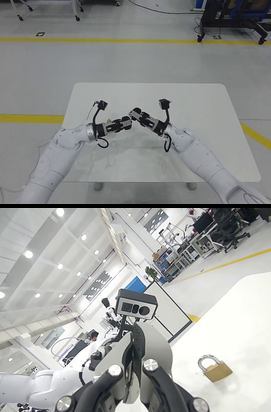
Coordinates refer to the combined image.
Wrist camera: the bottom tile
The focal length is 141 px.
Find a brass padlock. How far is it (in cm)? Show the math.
Position in the image: (214, 370)
Opposite edges: (205, 376), (221, 360)
Apparent size = sqrt((221 - 205)^2 + (376 - 360)^2) = 23 px
Real size: about 4.2 cm
Distance from the camera = focal length * real size / apparent size = 141 * 4.2 / 23 = 25.7 cm
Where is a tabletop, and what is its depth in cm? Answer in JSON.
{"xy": [259, 325], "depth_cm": 27.6}
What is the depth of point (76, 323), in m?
5.549
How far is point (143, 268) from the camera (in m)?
5.597
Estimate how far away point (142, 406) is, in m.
0.422
